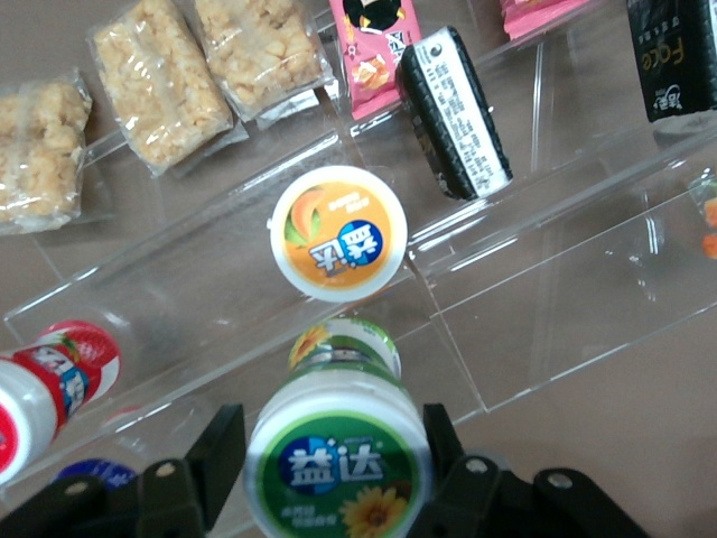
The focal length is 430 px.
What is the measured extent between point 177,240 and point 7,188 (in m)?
0.11

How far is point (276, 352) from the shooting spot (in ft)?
1.17

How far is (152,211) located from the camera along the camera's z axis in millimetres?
334

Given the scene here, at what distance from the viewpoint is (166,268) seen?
13.46 inches

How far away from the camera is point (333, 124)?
32.3 centimetres

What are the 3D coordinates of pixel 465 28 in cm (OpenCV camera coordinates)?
(7.5, -17.7, 31.4)

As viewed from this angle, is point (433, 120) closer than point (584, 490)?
No

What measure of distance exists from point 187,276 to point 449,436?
28.1 centimetres

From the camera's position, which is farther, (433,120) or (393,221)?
(433,120)

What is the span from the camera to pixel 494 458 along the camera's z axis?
381mm

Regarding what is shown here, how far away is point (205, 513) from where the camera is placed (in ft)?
0.36

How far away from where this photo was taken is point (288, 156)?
12.92 inches

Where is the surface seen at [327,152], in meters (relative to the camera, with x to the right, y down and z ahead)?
(-0.027, -0.088, 0.327)

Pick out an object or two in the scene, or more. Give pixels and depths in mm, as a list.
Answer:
- green gum (337,464): 121 mm
- orange-capped bottle (338,234): 170 mm

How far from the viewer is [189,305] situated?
0.35 m

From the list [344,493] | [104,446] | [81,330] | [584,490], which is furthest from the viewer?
[81,330]

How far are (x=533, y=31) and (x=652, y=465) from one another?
1.241ft

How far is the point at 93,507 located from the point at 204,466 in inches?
0.96
